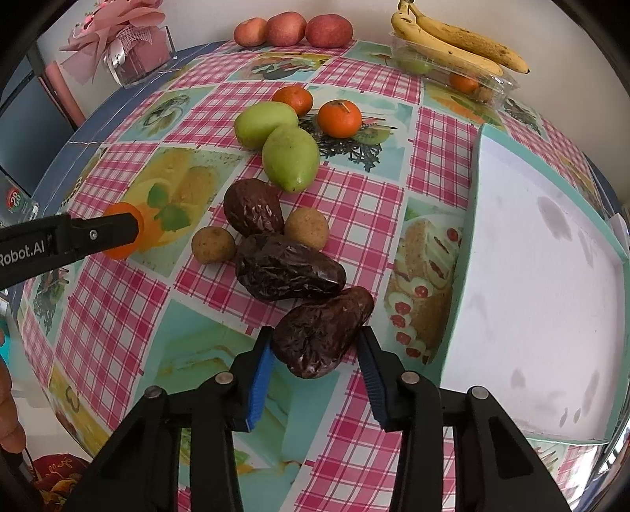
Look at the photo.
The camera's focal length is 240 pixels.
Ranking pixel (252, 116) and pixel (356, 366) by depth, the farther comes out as pixel (252, 116).
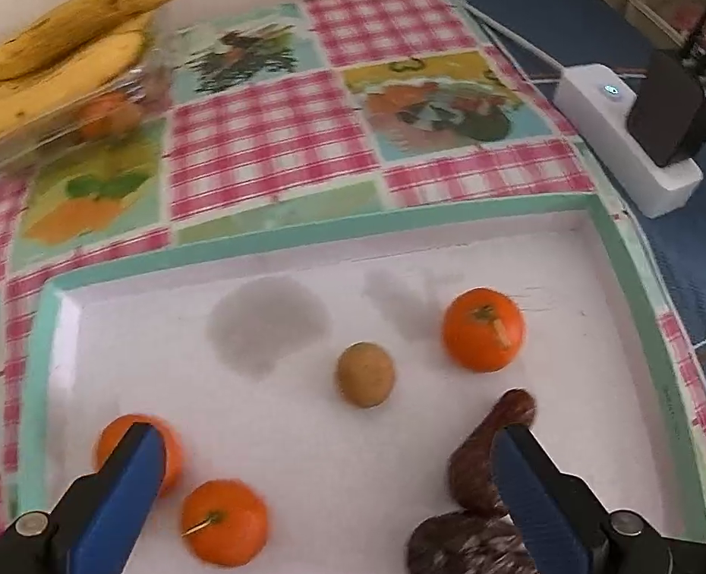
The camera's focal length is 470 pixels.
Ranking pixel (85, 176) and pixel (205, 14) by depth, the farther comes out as pixel (205, 14).
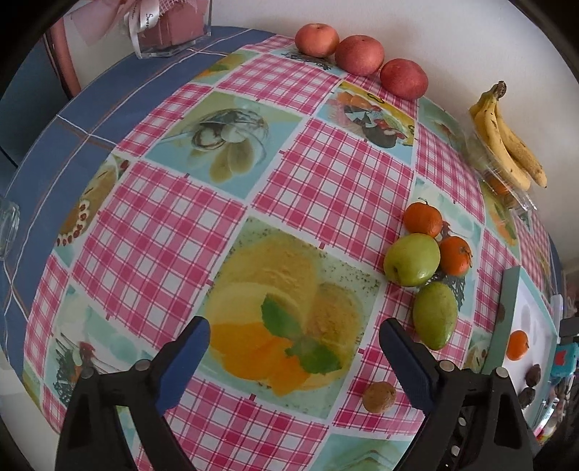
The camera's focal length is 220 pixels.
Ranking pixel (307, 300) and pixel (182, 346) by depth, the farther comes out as pixel (307, 300).
